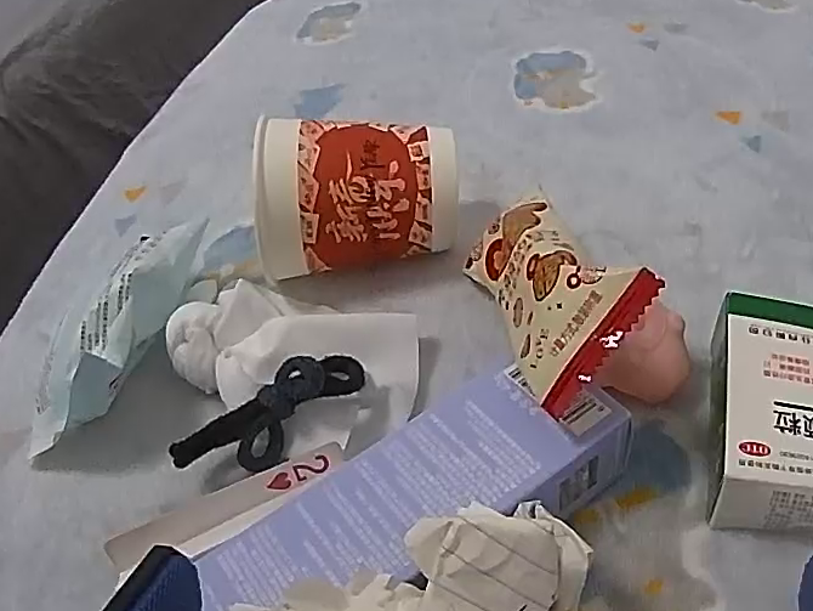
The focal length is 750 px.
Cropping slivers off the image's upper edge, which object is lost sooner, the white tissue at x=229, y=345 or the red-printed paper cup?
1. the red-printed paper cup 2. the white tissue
1.
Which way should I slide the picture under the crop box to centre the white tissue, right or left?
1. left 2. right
2.
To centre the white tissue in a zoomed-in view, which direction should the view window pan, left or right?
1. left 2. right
1.
